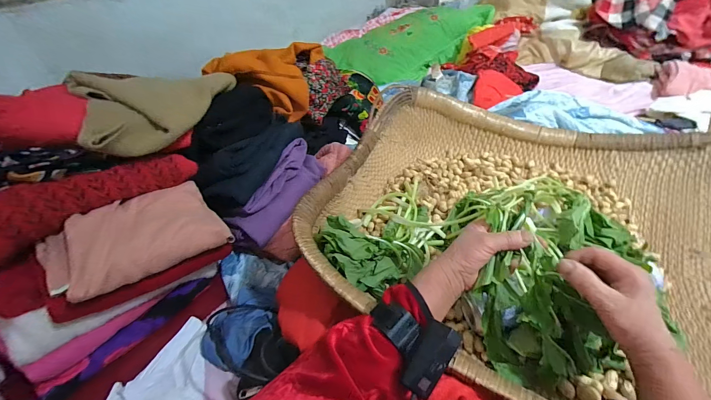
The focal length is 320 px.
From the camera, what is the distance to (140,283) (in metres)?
0.48

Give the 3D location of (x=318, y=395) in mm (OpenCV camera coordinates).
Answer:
(-35, 183, 298)

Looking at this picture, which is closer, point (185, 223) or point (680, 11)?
point (185, 223)

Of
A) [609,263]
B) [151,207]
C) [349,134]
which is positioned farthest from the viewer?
[349,134]

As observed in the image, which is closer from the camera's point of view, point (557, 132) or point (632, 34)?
point (557, 132)

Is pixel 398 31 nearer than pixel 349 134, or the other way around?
pixel 349 134

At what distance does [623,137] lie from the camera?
657mm

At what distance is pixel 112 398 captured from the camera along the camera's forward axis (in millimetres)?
504

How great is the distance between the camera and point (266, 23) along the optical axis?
1.34 meters

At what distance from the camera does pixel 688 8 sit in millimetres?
1049

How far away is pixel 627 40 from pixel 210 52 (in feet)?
5.02

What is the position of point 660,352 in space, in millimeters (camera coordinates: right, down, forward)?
(278, 139, 290)

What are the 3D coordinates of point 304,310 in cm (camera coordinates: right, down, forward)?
(-7.8, 16.8, 48.3)

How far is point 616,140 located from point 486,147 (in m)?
0.25

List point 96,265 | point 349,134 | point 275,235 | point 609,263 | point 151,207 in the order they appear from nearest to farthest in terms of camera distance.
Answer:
point 609,263 < point 96,265 < point 151,207 < point 275,235 < point 349,134

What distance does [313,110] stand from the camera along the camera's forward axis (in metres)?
0.83

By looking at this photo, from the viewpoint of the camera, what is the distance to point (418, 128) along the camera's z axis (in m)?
0.77

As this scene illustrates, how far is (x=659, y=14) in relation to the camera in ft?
3.53

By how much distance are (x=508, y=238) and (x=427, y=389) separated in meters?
0.18

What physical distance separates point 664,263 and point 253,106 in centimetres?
87.0

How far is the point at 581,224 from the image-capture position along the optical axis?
45.0 centimetres

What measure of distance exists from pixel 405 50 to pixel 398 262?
3.626 feet

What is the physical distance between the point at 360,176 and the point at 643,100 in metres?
1.08
